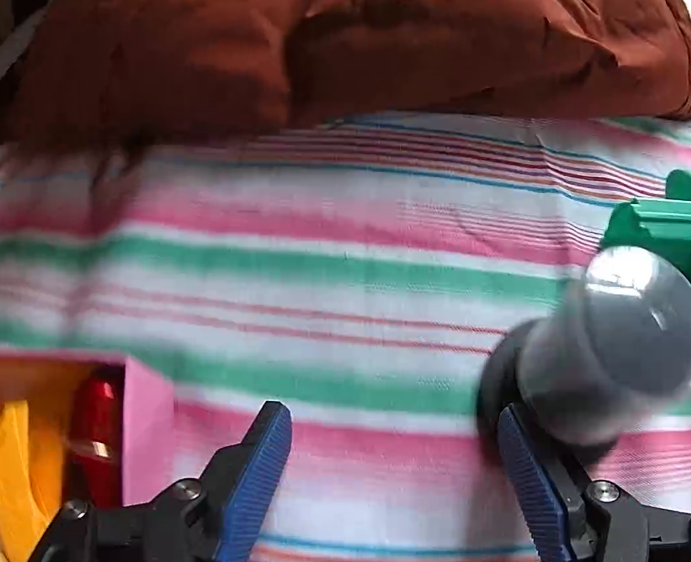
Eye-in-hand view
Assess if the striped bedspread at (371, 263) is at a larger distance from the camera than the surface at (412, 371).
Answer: Yes.
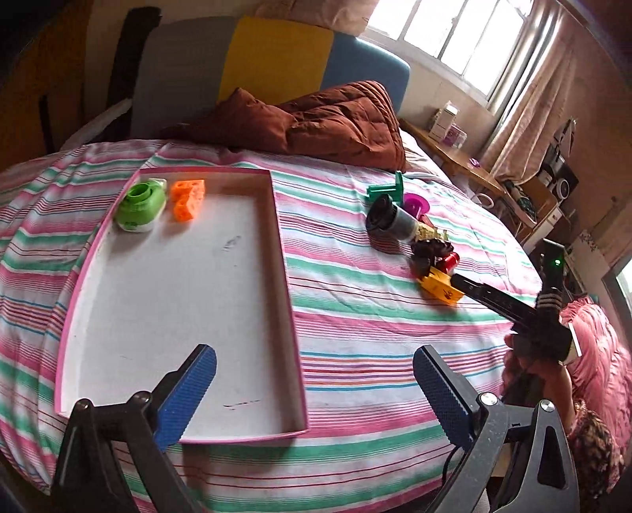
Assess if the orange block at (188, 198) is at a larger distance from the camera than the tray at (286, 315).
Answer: Yes.
